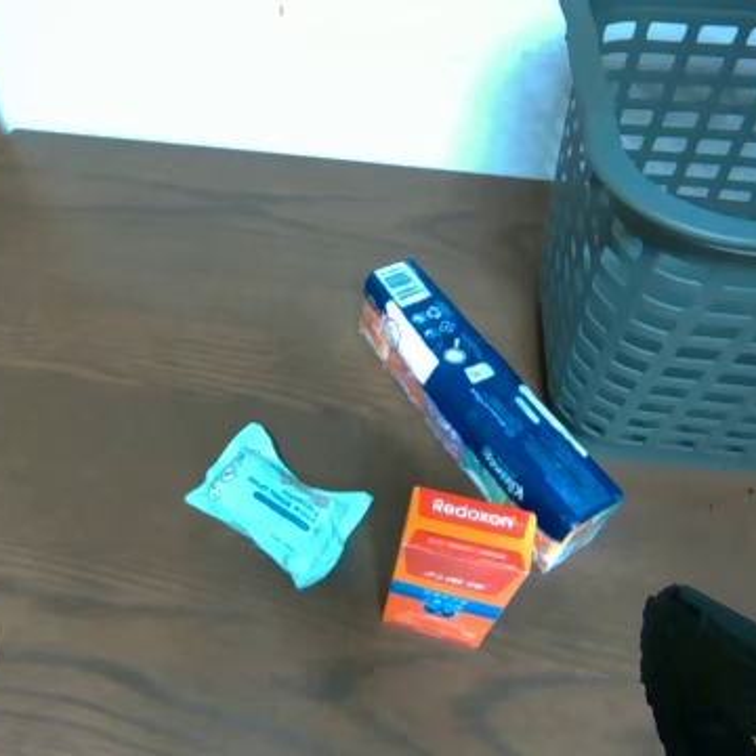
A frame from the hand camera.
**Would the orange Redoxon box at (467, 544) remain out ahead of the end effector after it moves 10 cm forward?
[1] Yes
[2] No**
[1] Yes

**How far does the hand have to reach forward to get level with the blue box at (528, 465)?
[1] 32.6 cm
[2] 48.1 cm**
[1] 32.6 cm

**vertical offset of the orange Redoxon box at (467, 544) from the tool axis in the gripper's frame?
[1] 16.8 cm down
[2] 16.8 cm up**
[1] 16.8 cm down

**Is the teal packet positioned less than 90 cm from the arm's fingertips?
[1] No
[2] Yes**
[2] Yes

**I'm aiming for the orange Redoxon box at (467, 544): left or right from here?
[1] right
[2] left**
[1] right

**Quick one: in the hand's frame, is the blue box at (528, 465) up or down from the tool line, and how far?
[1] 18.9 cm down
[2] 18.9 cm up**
[1] 18.9 cm down

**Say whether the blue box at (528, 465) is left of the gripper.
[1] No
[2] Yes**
[1] No

